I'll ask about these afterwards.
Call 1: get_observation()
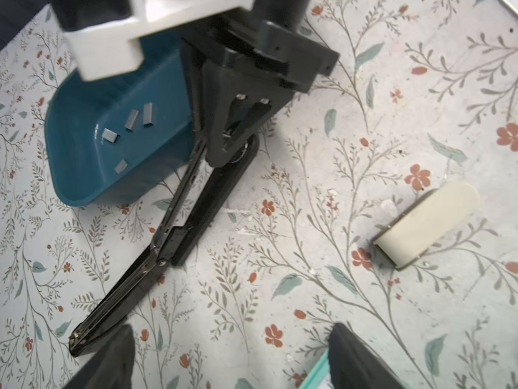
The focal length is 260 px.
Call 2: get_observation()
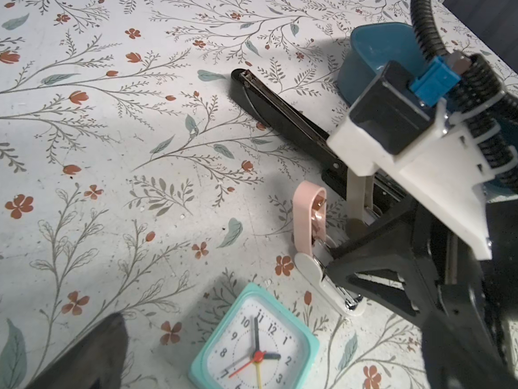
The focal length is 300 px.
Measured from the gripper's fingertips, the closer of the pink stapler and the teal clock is the teal clock.
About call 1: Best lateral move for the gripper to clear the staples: right.
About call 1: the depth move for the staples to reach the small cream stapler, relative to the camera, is closer
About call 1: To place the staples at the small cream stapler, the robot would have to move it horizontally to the right in the image.
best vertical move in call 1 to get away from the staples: down
